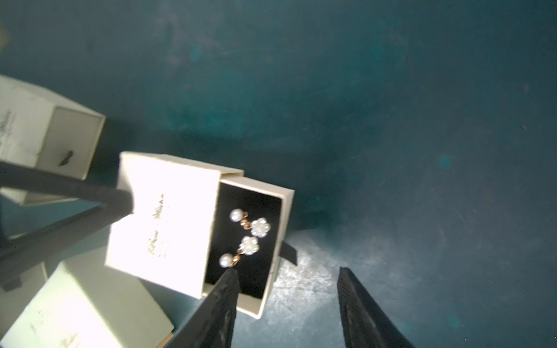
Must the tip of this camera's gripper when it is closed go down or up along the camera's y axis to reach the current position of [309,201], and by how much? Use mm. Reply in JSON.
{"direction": "up", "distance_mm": 29}

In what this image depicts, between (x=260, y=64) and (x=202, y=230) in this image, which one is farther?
(x=260, y=64)

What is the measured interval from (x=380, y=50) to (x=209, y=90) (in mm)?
138

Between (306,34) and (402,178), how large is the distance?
126 millimetres

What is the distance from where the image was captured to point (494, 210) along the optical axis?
0.13 m

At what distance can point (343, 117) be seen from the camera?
14.9cm

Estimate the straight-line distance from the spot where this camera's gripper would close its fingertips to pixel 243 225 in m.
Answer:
0.06

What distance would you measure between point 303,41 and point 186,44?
0.336 ft

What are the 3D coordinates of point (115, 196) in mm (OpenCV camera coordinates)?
(-107, 15, 127)

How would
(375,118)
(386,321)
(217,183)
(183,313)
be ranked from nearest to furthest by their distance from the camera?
(386,321), (217,183), (375,118), (183,313)

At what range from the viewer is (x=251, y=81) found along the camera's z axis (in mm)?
161

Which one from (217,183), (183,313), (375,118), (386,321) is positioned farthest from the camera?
(183,313)

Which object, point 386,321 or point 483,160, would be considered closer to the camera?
point 386,321

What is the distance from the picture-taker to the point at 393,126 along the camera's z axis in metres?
0.14

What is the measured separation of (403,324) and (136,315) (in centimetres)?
20.7

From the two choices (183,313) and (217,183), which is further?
(183,313)

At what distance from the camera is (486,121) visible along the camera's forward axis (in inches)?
5.24

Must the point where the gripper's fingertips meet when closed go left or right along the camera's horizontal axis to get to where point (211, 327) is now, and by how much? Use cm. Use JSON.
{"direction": "left", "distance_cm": 2.6}

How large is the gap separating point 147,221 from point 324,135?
0.14 m

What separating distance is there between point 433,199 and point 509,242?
5.3 cm

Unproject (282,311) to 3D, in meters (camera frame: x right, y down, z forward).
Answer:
(0.003, 0.103, 0.154)

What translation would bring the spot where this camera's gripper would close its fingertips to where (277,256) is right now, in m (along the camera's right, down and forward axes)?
(-0.002, 0.005, 0.042)

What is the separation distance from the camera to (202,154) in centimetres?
16.8

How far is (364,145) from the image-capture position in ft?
0.48

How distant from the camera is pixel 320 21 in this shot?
153 millimetres

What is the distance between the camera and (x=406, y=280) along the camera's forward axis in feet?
0.46

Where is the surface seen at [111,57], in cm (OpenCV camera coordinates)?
(-15.9, -10.1, 18.5)
